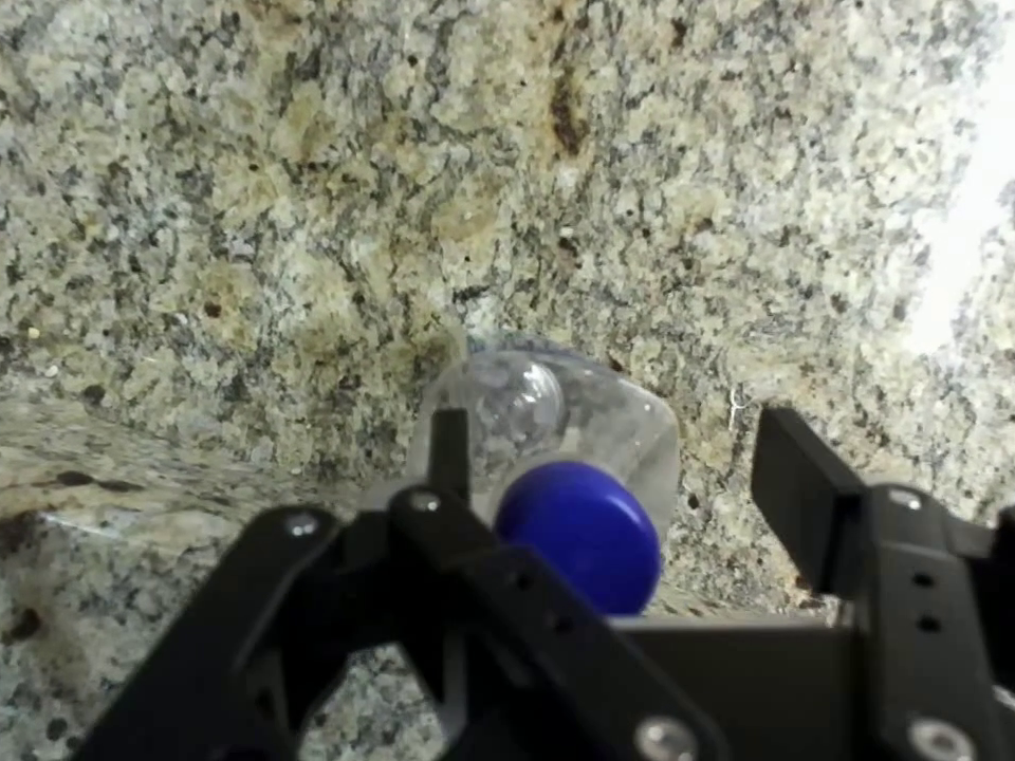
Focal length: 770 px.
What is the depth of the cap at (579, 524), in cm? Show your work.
Physical size ≈ 3.1 cm
Endpoints: (518, 478), (657, 583)
Size in the image = √((657 - 518)² + (583 - 478)²) = 174 px
Depth = focal length × physical size / size in the image = 770 × 3.1 / 174 = 13.7 cm
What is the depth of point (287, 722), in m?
0.100
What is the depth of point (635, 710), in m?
0.073
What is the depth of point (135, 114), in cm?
29.6
